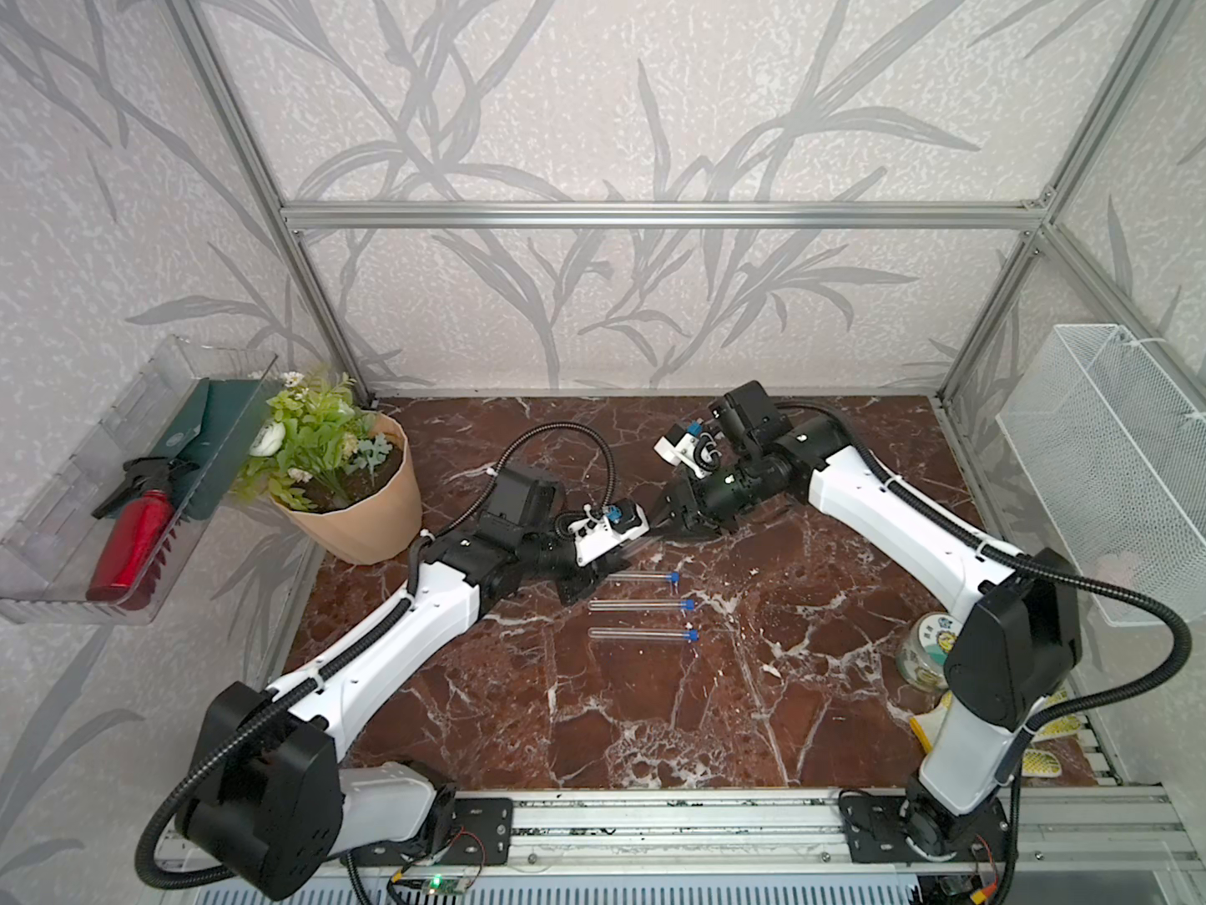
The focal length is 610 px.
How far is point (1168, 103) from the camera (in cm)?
77.3
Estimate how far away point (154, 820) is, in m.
0.377
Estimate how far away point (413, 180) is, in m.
0.938
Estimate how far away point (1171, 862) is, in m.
0.731
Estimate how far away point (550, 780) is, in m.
0.788
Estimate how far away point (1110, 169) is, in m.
0.866
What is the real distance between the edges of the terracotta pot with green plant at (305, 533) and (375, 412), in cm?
19.9
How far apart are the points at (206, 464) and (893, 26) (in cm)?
97.8
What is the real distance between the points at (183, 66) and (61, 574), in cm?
63.0
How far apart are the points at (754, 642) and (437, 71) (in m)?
0.912
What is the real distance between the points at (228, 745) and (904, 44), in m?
1.037
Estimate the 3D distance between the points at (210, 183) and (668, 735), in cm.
96.9
